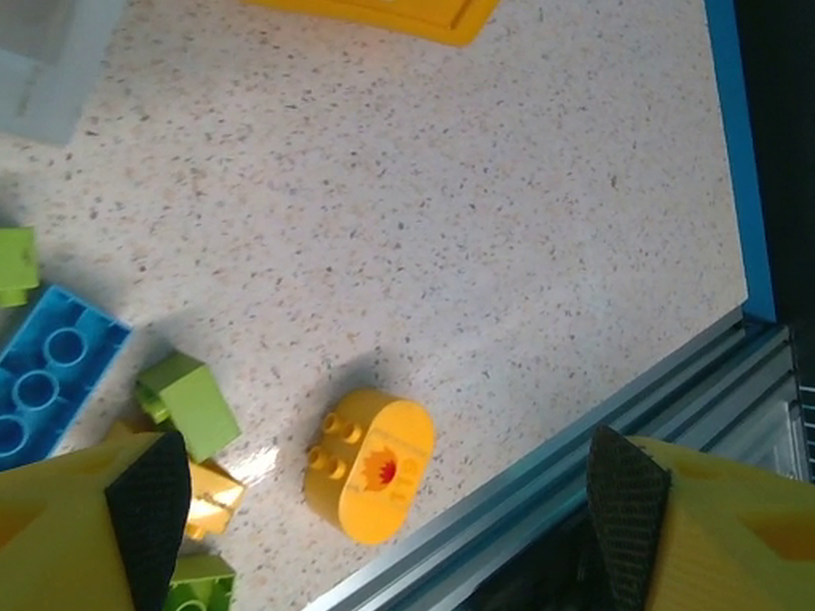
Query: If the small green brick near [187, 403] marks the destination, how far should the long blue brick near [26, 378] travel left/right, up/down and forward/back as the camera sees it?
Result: 0.049 m to the right, then 0.013 m down, then 0.017 m forward
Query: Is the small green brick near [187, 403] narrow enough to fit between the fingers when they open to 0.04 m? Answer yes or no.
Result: yes
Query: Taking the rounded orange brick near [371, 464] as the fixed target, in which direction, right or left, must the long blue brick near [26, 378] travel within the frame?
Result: right
